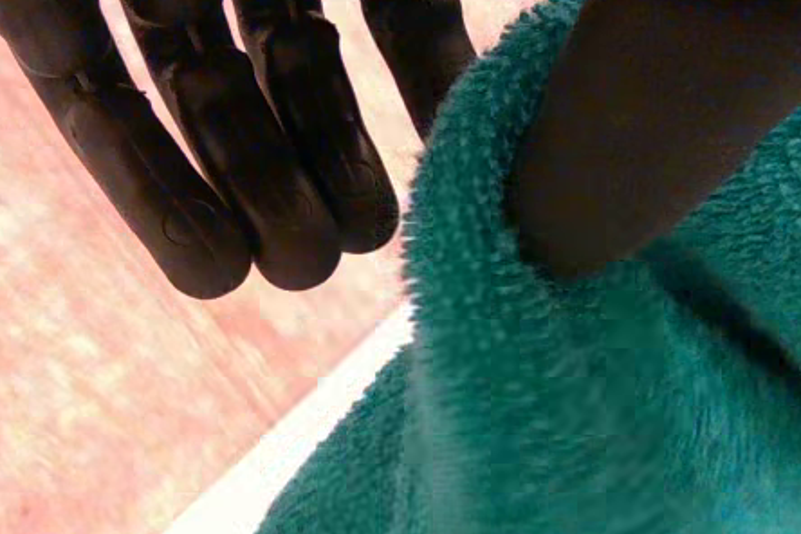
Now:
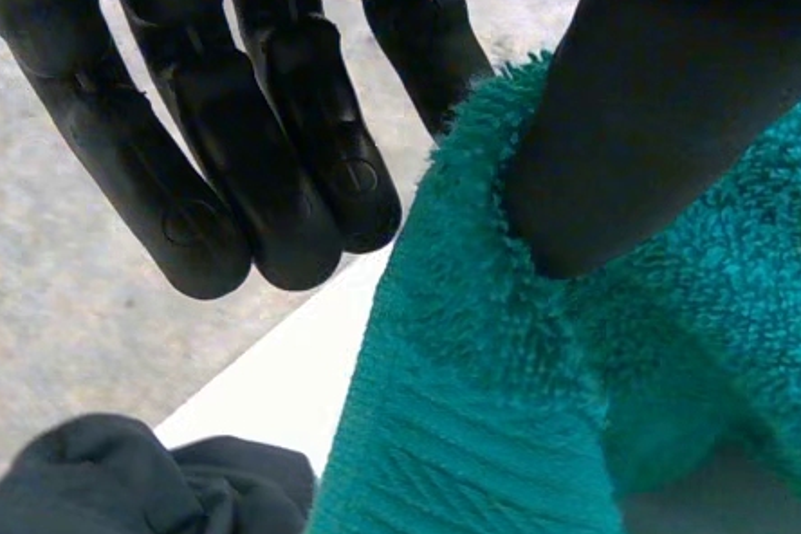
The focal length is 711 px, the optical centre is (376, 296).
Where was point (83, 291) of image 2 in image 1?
out of view
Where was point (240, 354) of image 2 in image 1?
out of view
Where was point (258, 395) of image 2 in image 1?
out of view
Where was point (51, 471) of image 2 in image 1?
out of view
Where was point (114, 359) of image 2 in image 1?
out of view
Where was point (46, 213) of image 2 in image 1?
out of view
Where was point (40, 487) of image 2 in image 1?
out of view
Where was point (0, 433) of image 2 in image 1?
out of view
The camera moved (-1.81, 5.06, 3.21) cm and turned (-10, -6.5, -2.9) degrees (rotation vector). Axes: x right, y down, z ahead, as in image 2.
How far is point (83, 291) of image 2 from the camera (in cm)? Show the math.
In image 1: out of view, so can't triangulate
Depth by eye ≈ 56.6 cm
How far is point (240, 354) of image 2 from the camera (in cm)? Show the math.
In image 1: out of view, so can't triangulate
Depth by eye ≈ 63.5 cm
